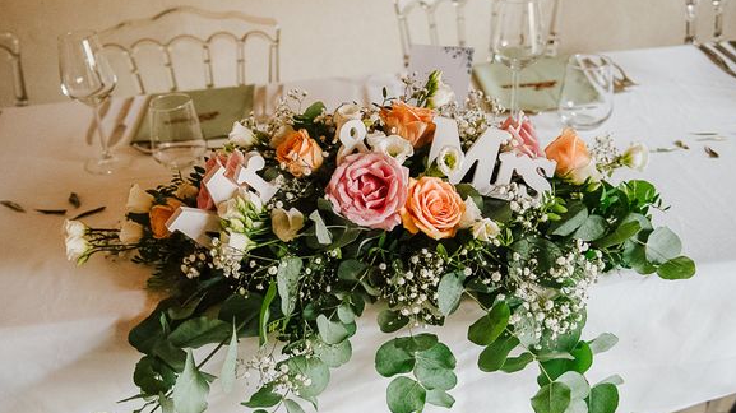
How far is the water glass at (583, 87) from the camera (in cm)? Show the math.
Edges: (586, 54), (586, 130)
Physical size ~ 16.4 cm
Apparent size = 130 - 54 = 76 px
Focal length ~ 690 px
Distance = focal length * physical size / apparent size = 690 * 16.4 / 76 = 148.9 cm
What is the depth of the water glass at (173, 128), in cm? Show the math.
Edges: (176, 92), (177, 174)
Physical size ~ 16.2 cm
Apparent size = sqrt((177 - 176)**2 + (174 - 92)**2) = 82 px
Distance = focal length * physical size / apparent size = 690 * 16.2 / 82 = 136.3 cm
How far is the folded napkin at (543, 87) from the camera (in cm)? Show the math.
Edges: (479, 89), (587, 79)
Physical size ~ 26.7 cm
Apparent size = sqrt((587 - 479)**2 + (89 - 79)**2) = 108 px
Distance = focal length * physical size / apparent size = 690 * 26.7 / 108 = 170.6 cm
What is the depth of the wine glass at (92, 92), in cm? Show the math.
Edges: (83, 33), (97, 173)
Physical size ~ 29.1 cm
Apparent size = sqrt((97 - 83)**2 + (173 - 33)**2) = 141 px
Distance = focal length * physical size / apparent size = 690 * 29.1 / 141 = 142.4 cm
